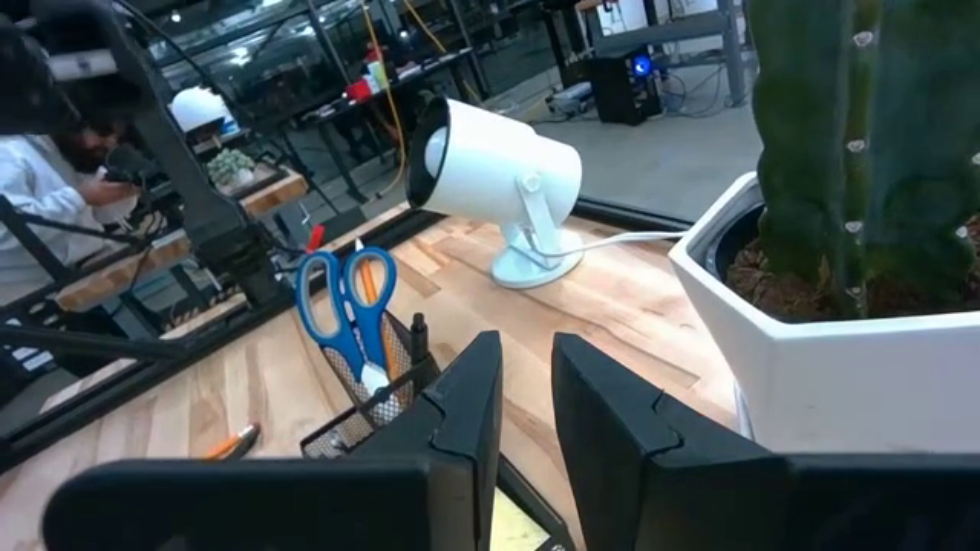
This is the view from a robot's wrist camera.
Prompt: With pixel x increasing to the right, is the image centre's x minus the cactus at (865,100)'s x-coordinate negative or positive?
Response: negative

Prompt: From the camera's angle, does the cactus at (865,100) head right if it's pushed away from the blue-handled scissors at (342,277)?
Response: yes

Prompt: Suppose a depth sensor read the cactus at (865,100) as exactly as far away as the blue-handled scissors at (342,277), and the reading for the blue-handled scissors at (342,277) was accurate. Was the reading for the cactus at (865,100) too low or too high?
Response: too high

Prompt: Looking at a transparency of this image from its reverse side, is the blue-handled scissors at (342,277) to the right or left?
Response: right

